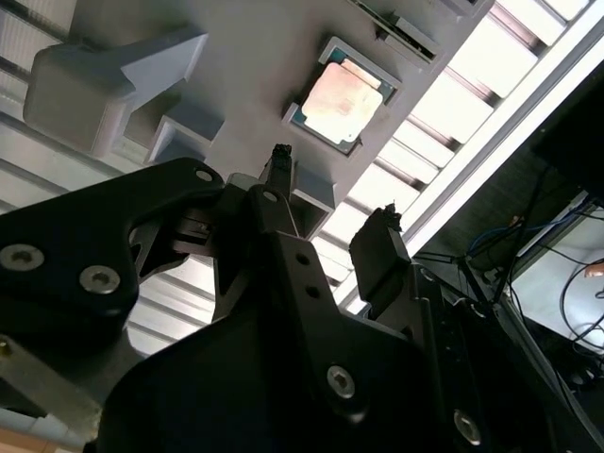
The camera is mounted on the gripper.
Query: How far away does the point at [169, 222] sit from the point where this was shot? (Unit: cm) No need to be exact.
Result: The point at [169, 222] sits 10 cm from the camera.
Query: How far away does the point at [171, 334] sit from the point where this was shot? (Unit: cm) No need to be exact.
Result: The point at [171, 334] sits 40 cm from the camera.
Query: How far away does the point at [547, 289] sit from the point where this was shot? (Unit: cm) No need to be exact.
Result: The point at [547, 289] sits 129 cm from the camera.
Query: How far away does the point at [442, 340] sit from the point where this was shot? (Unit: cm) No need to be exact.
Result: The point at [442, 340] sits 9 cm from the camera.
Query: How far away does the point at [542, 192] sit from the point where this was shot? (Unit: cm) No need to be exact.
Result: The point at [542, 192] sits 123 cm from the camera.
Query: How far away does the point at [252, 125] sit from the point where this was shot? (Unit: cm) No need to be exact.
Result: The point at [252, 125] sits 27 cm from the camera.
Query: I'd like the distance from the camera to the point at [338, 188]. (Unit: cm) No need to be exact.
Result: Looking through the camera, the point at [338, 188] is about 29 cm away.
